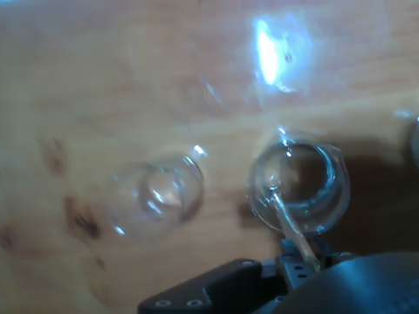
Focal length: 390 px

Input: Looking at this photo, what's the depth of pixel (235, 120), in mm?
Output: around 413 millimetres
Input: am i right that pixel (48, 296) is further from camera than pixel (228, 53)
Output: yes
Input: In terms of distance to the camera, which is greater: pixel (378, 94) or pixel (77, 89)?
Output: pixel (77, 89)
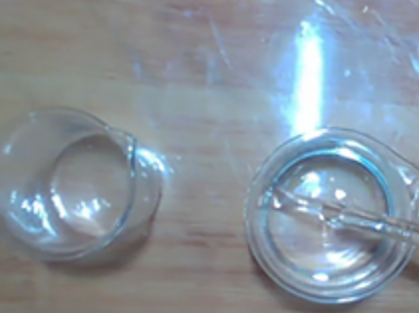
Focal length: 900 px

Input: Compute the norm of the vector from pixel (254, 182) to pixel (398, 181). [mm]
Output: around 81 millimetres
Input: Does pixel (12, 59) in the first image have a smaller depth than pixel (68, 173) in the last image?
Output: yes
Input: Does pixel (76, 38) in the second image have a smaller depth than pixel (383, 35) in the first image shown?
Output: no
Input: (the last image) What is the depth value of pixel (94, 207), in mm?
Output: around 516 millimetres
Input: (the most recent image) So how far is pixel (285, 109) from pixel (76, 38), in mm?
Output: around 124 millimetres
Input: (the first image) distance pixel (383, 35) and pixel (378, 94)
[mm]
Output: around 56 millimetres
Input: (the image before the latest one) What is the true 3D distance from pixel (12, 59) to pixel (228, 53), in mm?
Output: around 238 millimetres
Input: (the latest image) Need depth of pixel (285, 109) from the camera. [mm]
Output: around 508 millimetres
